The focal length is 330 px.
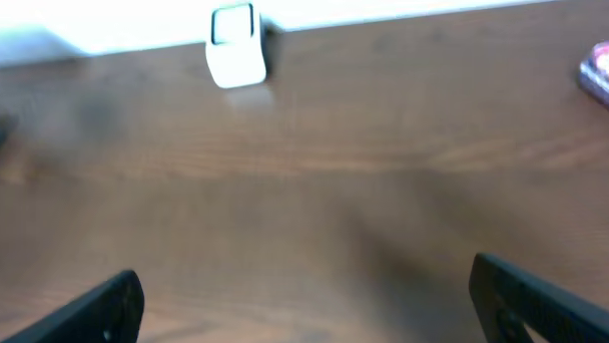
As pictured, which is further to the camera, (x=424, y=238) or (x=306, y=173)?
(x=306, y=173)

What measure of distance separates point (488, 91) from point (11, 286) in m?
0.647

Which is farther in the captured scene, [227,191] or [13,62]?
[13,62]

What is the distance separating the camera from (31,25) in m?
0.669

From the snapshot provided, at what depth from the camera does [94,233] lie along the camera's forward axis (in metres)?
0.404

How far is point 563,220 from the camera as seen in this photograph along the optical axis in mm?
318

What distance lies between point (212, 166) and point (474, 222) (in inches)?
12.58

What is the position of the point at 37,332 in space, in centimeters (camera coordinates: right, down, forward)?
(-5.1, 3.1, 6.1)

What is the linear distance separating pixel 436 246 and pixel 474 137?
15.4 centimetres

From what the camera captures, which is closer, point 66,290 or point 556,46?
point 66,290

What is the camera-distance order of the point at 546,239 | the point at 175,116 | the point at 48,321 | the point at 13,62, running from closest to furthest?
the point at 48,321, the point at 546,239, the point at 175,116, the point at 13,62

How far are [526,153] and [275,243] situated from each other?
0.298 meters

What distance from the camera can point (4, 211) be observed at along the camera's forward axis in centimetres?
45.5

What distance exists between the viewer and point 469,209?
34.1 centimetres

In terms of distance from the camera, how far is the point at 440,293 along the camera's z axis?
0.971 feet

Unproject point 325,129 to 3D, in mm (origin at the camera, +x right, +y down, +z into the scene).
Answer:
(28, -57, 445)

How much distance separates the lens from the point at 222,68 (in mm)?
507

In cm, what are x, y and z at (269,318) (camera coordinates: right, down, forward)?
(-3.3, 13.9, 30.7)

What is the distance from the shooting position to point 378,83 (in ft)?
1.590

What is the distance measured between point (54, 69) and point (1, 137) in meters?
0.210

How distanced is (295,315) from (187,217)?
0.592ft

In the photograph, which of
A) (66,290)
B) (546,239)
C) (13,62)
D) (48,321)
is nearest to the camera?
(48,321)

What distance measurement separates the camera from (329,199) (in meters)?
0.377
